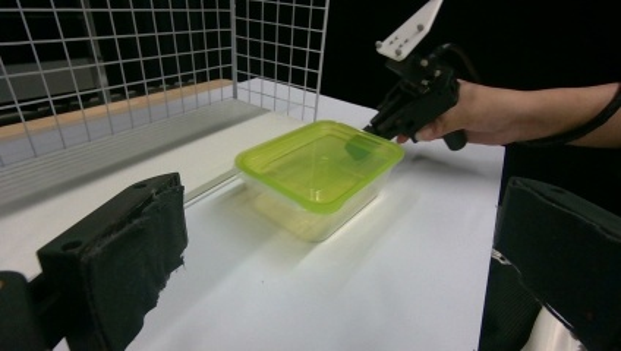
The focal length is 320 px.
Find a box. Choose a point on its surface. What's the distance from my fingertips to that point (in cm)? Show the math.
Where the fingertips would meet: at (337, 196), depth ≈ 11.4 cm
Box: at (318, 165), depth ≈ 32.4 cm
Ahead = object depth − fingertip depth = 32.4 − 11.4 = 21.0 cm
Right of the fingertips ≈ -0.2 cm
Down from the fingertips ≈ -1.7 cm
Distance = √(ahead² + right² + down²) = √(21.0² + (-0.2)² + (-1.7)²) = 21.1 cm
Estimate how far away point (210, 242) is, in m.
0.259
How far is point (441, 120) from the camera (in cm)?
36.2
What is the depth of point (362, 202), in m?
0.300
